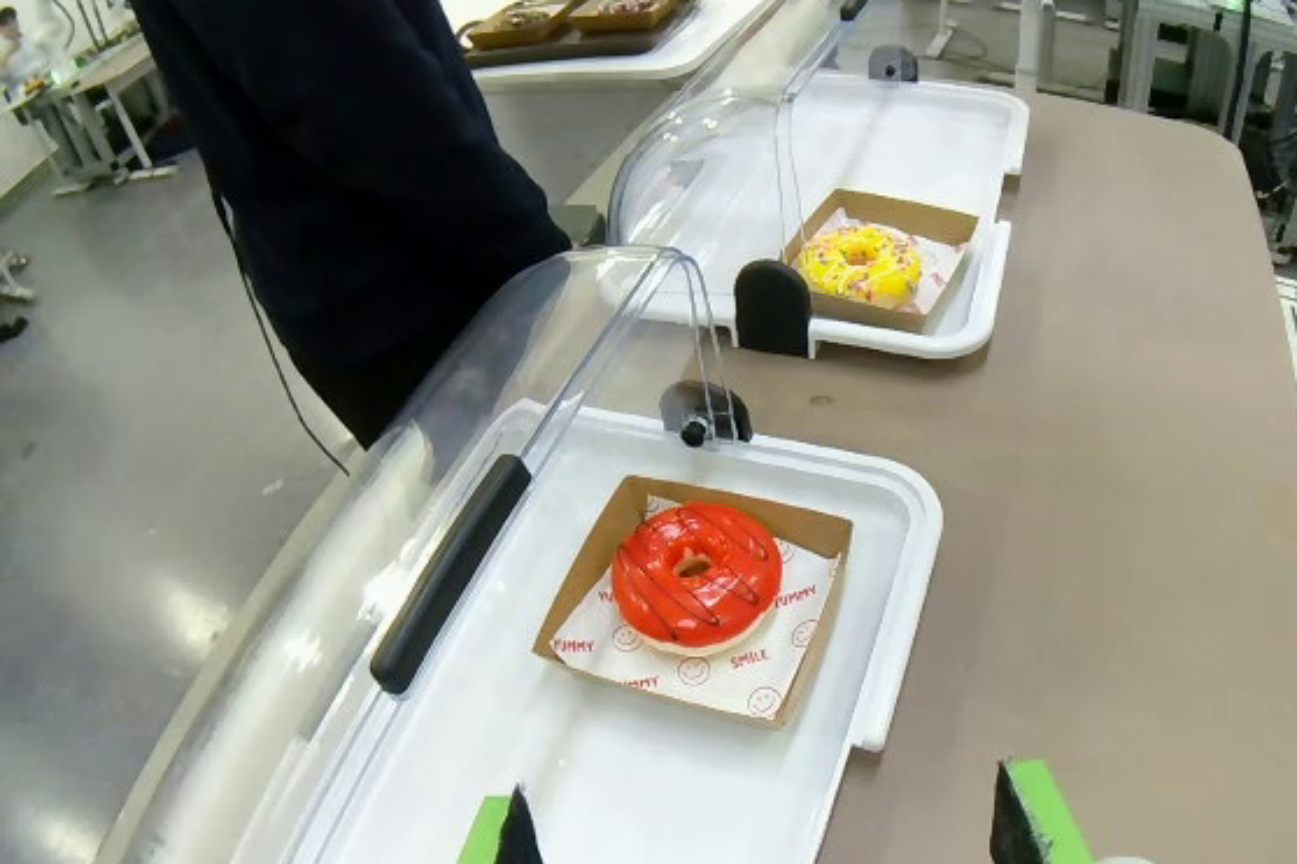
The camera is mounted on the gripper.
[request] Cropping in from just one edge, from which edge, top or bottom, would the yellow sprinkled donut @ (867, 264) survive longer than the red-glazed donut @ (695, 574)?
[reply] bottom
[request] Suppose the image is a map with north at the bottom. Is the red-glazed donut @ (695, 574) north of the yellow sprinkled donut @ (867, 264)?
[reply] yes
